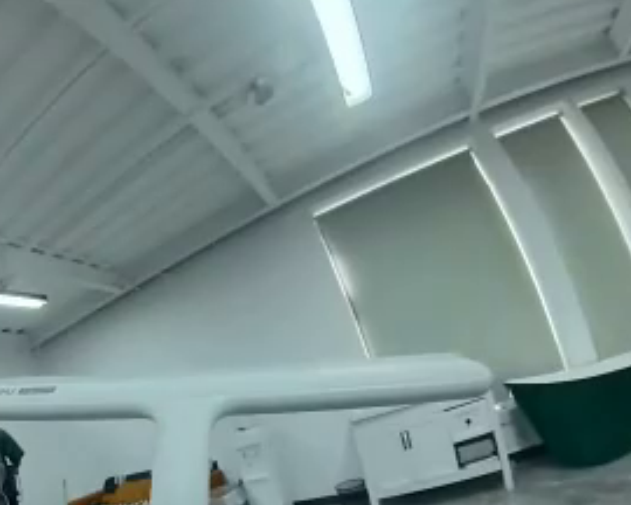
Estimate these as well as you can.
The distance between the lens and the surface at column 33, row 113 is 1577mm.
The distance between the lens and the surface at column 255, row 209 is 3351mm.
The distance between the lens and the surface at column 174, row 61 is 1878mm.
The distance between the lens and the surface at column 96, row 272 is 3181mm.
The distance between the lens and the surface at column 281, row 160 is 3170mm.
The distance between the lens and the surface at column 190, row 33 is 1790mm.
